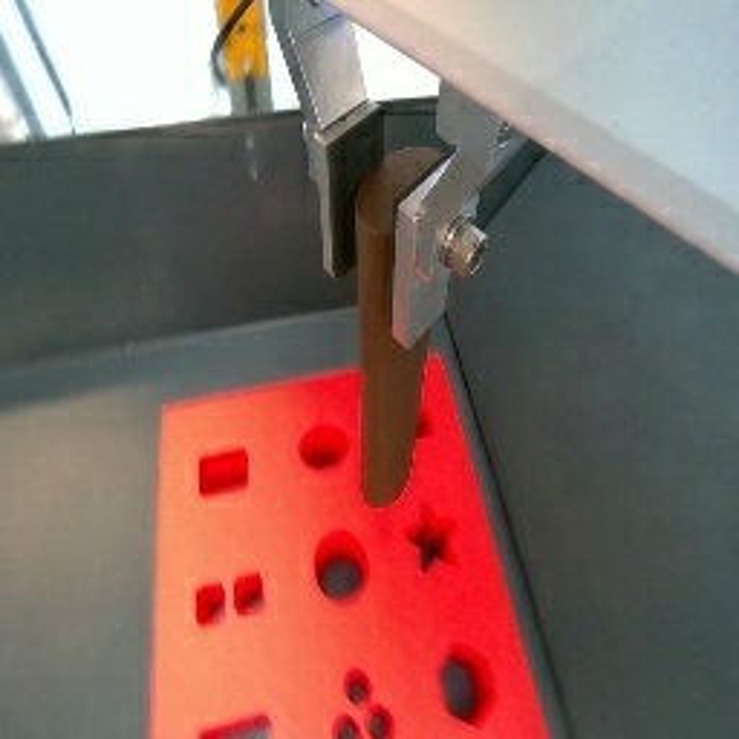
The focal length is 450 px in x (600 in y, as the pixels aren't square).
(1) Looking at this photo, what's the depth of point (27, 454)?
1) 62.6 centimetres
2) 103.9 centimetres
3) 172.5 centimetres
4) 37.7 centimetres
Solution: 4)
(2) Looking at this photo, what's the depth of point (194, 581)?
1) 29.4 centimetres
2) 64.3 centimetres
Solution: 1)
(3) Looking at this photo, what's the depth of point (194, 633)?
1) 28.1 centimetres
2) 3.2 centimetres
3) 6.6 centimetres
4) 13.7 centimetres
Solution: 1)
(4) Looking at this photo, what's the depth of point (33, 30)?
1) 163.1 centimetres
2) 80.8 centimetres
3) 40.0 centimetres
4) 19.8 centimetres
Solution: 3)
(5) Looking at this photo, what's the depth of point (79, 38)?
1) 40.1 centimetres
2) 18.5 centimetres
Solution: 1)
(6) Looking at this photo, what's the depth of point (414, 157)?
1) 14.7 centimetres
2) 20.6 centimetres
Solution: 1)
